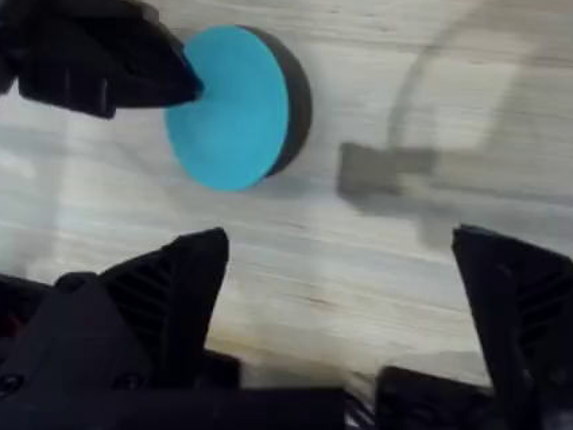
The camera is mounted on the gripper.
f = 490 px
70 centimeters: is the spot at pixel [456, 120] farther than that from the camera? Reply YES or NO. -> NO
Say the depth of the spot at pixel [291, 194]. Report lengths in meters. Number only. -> 0.381
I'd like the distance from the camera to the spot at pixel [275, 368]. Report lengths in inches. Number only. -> 17.2
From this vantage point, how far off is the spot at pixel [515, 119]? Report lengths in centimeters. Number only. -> 30.9
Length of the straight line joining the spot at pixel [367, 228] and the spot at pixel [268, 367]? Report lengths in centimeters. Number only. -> 16.2
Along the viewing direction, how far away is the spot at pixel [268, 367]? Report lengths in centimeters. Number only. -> 44.0
